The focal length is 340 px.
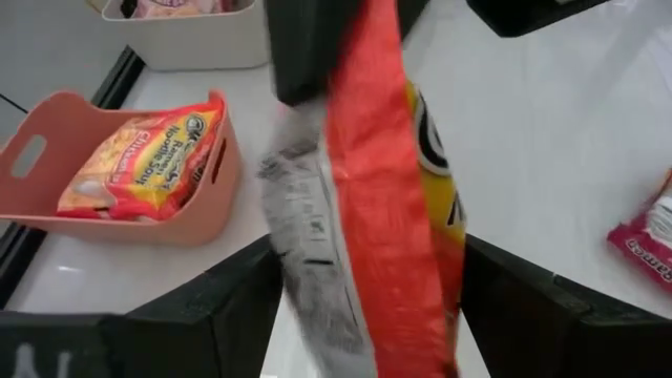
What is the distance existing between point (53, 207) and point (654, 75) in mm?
649

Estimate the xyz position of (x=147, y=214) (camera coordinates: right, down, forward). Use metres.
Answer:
(-0.146, 0.017, 0.259)

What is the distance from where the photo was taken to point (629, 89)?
0.359 m

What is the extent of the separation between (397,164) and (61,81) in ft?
8.062

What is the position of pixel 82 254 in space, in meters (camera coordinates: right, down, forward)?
(-0.254, 0.062, 0.334)

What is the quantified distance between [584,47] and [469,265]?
439 mm

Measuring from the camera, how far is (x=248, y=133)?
0.389 m

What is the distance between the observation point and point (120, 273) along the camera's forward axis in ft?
1.052

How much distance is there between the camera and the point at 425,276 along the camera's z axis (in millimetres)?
70

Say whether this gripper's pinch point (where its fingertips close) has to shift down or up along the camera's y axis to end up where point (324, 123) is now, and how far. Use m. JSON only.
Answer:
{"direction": "up", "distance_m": 0.033}

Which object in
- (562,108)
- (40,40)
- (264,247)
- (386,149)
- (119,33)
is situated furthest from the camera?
(40,40)

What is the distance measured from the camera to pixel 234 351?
68mm

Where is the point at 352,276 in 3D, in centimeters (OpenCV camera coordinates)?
(0.3, 1.9, 7.7)

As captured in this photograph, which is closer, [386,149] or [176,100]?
[386,149]

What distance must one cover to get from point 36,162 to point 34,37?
2586 millimetres

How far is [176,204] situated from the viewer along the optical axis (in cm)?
26.4

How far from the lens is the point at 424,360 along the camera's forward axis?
76 millimetres

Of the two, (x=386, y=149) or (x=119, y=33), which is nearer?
(x=386, y=149)

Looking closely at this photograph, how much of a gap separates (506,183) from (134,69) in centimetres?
48.2

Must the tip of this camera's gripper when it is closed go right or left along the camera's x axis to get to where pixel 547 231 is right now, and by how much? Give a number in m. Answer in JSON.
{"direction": "right", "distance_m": 0.172}

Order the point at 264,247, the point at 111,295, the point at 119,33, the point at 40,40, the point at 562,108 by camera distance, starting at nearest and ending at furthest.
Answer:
the point at 264,247 < the point at 111,295 < the point at 562,108 < the point at 119,33 < the point at 40,40

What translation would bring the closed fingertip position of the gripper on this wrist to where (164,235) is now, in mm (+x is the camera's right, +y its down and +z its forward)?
(-154, 17, 171)

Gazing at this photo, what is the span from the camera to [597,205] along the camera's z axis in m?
0.300

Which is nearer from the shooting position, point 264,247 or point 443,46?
point 264,247

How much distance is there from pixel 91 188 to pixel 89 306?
118mm

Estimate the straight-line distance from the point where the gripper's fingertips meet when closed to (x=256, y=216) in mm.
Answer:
243

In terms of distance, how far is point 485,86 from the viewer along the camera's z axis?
0.384m
